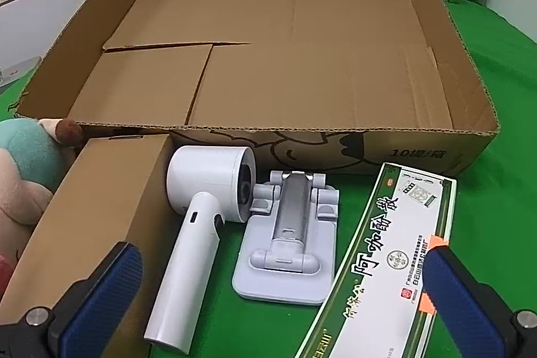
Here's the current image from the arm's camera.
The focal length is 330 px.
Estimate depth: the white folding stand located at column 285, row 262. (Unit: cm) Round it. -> 20
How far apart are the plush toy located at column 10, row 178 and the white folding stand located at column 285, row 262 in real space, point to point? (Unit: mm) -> 218
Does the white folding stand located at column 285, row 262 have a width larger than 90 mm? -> No
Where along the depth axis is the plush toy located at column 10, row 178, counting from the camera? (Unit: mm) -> 195
